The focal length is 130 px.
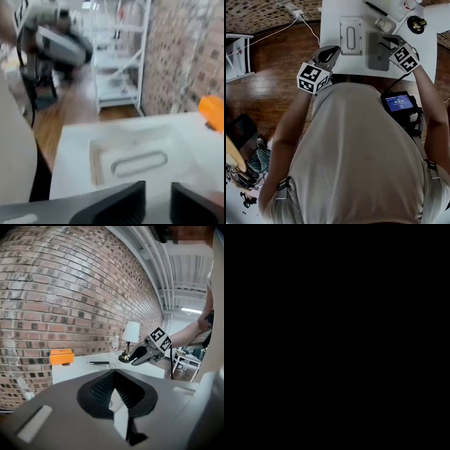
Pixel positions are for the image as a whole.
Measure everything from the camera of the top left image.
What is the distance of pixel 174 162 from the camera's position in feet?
0.972

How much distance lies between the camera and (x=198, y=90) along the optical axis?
62.0cm

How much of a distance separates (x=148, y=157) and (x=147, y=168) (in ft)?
0.113

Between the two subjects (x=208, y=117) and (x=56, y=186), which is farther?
(x=208, y=117)

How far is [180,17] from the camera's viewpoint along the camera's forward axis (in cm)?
71.8

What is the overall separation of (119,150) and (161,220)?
21.2 cm

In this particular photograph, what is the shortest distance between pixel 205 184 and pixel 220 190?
0.152 ft

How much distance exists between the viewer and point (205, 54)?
536 millimetres

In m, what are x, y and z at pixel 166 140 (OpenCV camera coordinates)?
(0.166, 0.091, 0.360)

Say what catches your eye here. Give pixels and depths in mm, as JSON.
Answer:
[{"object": "orange block", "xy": [221, 114], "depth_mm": 353}]

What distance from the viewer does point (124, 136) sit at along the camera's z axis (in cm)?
34.8

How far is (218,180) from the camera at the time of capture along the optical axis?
22.4 centimetres

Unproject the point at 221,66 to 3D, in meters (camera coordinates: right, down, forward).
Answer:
(0.491, -0.238, 0.428)

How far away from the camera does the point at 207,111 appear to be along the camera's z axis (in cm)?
43.2

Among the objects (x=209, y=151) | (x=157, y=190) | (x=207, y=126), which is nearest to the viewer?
(x=157, y=190)

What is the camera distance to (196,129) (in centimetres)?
39.4

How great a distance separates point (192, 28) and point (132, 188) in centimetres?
91.7

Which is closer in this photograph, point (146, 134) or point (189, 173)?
point (189, 173)
